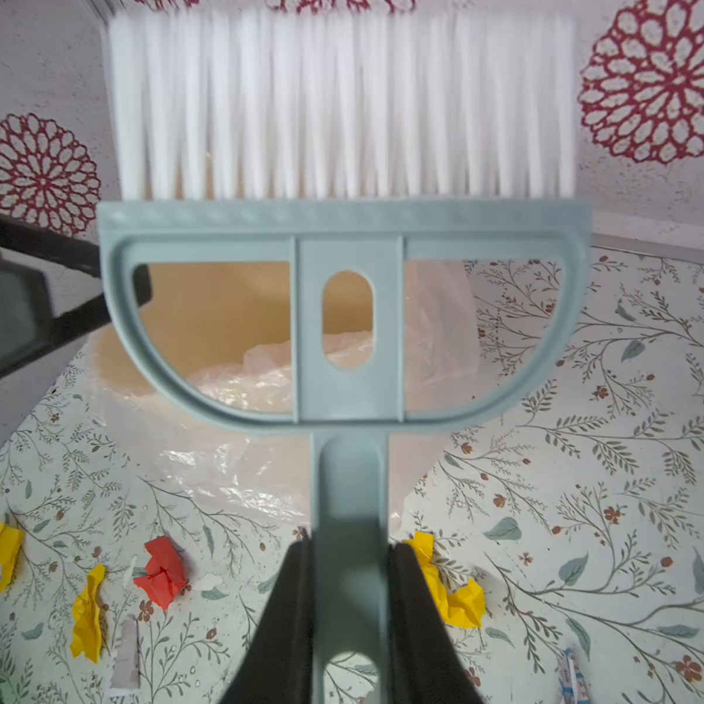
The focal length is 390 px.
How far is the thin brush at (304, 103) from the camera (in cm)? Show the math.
Real size ≈ 10.0 cm
Edges: (113, 104), (575, 103)
Size in the image = √((575 − 113)² + (104 − 103)²) = 462 px
Depth = focal length × real size / size in the image = 390 × 10.0 / 462 = 8.4 cm
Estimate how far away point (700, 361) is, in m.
0.404
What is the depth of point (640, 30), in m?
0.361
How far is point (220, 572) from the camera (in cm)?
41.5
